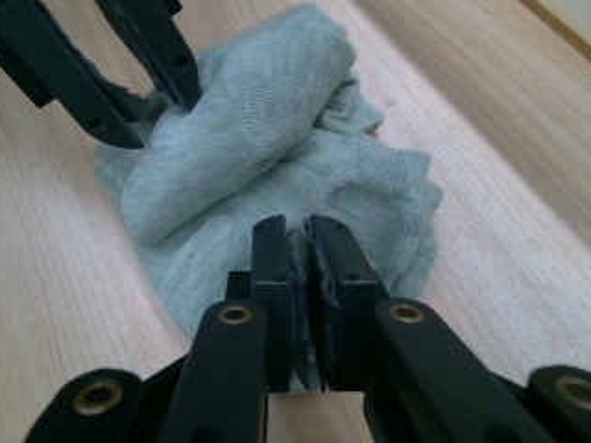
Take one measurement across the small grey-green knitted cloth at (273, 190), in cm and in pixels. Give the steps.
Actual size: about 6.6 cm
Opposite edges: (138, 257), (375, 141)
Size in the image = sqrt((375 - 138)^2 + (257 - 141)^2) = 264 px
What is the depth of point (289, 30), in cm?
9.5
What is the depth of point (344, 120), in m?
0.103
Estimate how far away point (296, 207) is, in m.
0.096
